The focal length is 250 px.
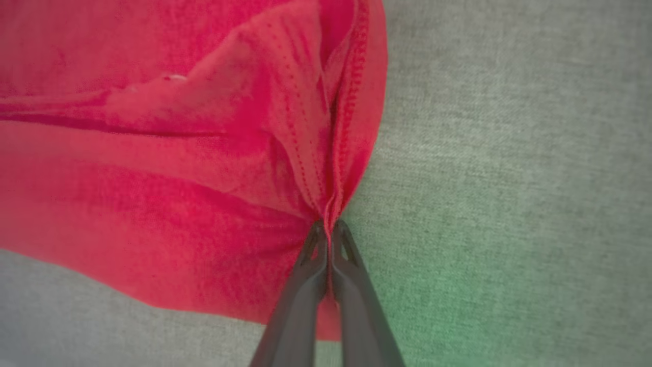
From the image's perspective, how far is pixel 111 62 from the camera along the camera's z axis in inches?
3.89

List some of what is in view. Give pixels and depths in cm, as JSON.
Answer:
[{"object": "garment", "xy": [204, 153], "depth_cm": 9.3}]

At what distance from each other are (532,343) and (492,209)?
2.10 inches

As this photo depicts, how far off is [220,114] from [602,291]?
0.498 ft

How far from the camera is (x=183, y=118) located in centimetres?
9.4

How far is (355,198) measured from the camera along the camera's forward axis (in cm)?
9.2

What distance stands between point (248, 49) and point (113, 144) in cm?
6.8

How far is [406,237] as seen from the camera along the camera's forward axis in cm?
9.2

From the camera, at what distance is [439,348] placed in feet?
0.310

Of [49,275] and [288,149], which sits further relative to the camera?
[49,275]

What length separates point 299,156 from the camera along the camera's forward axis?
0.086 m

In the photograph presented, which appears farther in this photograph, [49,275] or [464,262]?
[49,275]

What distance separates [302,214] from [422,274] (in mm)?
49

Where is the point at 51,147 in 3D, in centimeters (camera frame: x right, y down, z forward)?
(-11.8, -1.6, 10.4)

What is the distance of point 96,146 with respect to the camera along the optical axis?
3.94 inches

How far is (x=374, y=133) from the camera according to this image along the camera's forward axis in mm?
88

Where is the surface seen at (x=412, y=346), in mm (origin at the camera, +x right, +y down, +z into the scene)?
(33, 62, 95)
